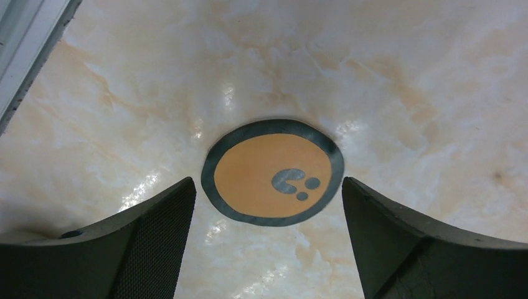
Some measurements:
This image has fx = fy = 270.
Input: Let's figure out how wide the orange black-rimmed coaster is. In meters, please.
Output: 0.092 m
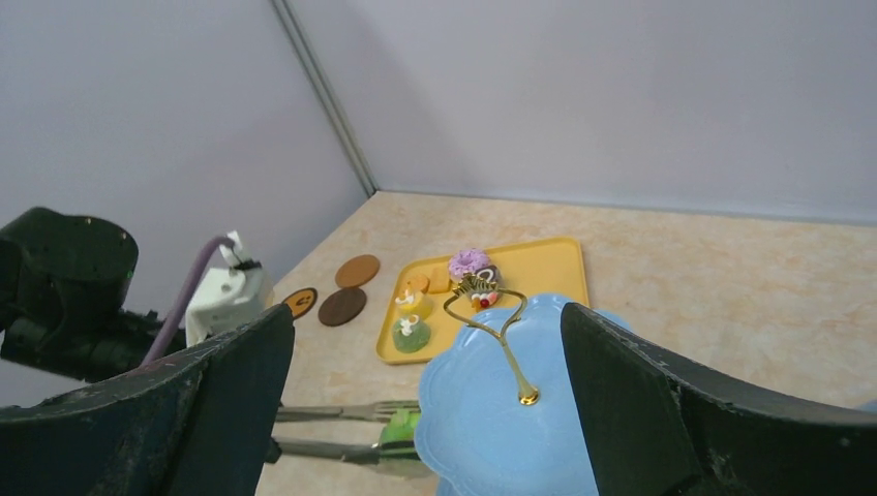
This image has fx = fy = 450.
Input: Let's figure out how wide the green cake seen at (x=412, y=333) is. In meters, please.
Output: 0.051 m
